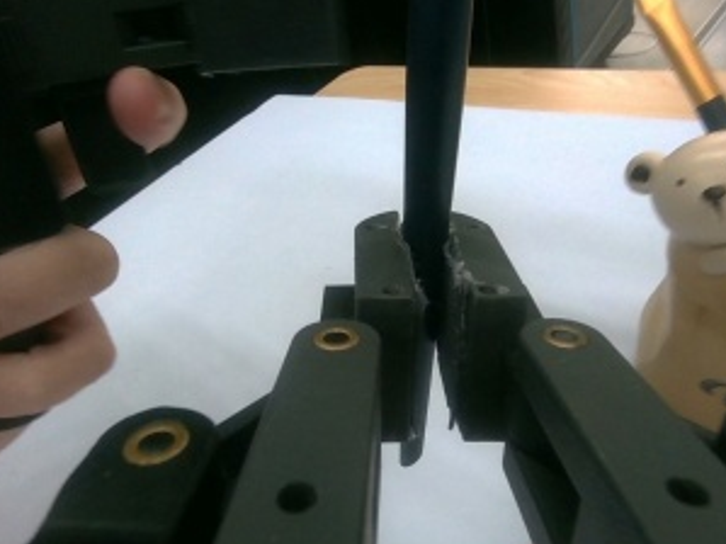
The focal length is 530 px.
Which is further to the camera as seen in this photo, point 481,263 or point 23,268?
point 23,268

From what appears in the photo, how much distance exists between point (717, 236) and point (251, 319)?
217 millimetres

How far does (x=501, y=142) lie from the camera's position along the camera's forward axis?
0.330 m

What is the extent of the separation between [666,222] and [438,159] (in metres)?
0.067

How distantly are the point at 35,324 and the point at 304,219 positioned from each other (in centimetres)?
21.1

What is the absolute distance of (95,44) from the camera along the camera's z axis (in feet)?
0.404

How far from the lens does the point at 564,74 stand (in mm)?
413

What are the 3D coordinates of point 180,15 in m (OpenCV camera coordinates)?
(-0.045, -0.064, 0.132)

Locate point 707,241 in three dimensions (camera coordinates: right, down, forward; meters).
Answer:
(0.076, -0.007, 0.114)

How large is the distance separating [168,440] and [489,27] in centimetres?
144.9

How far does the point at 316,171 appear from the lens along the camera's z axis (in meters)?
0.375

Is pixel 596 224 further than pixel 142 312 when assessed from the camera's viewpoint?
No

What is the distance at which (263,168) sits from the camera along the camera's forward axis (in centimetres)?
40.5

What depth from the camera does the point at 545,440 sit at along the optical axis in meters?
0.073

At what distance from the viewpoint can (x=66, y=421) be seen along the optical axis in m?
0.264

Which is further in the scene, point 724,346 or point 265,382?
point 265,382

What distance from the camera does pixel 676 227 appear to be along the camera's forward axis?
0.388 ft

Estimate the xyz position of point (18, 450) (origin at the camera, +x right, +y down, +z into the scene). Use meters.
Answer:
(-0.167, 0.087, 0.260)

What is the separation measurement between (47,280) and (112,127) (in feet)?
0.140

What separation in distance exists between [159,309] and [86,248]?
7.14 inches

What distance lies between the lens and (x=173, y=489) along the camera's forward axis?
0.172 feet

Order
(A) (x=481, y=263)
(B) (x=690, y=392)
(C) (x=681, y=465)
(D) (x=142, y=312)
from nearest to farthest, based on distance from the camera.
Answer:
1. (C) (x=681, y=465)
2. (A) (x=481, y=263)
3. (B) (x=690, y=392)
4. (D) (x=142, y=312)

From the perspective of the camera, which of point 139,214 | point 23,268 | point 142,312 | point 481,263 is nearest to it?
point 481,263
